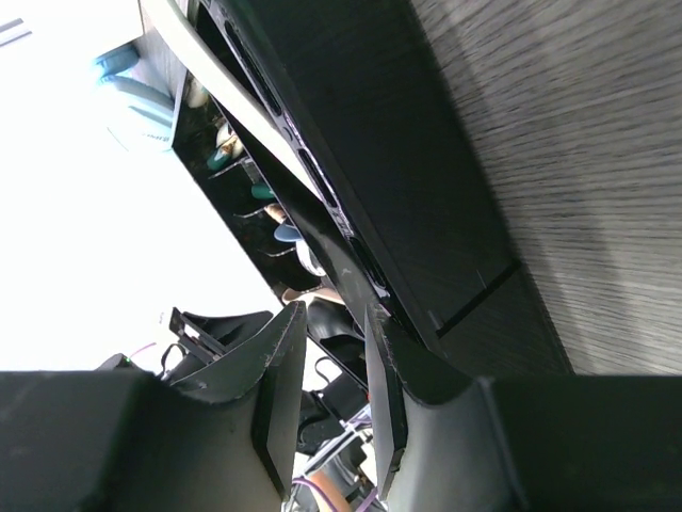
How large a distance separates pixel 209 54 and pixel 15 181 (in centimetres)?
80.8

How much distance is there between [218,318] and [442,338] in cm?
46.5

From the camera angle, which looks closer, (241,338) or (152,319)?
(241,338)

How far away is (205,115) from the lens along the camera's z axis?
33.6cm

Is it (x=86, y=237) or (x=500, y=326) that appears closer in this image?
(x=500, y=326)

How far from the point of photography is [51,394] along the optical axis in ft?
0.109

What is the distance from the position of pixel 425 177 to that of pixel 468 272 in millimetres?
36

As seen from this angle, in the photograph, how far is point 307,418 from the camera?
59.7 cm

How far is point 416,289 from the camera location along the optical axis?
130 millimetres

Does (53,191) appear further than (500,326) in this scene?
Yes

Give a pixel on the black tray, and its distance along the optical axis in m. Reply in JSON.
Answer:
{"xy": [373, 107], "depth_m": 0.117}

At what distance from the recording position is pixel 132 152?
53.5cm

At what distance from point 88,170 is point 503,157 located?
32.56 inches

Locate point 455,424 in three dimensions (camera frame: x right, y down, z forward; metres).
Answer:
(0.012, 0.018, 0.045)

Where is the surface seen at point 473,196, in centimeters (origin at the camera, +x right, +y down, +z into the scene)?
(4.3, -1.9, 13.7)

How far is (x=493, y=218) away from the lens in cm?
14.2

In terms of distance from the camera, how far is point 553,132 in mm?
107

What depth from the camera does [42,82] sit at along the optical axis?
72.4 cm
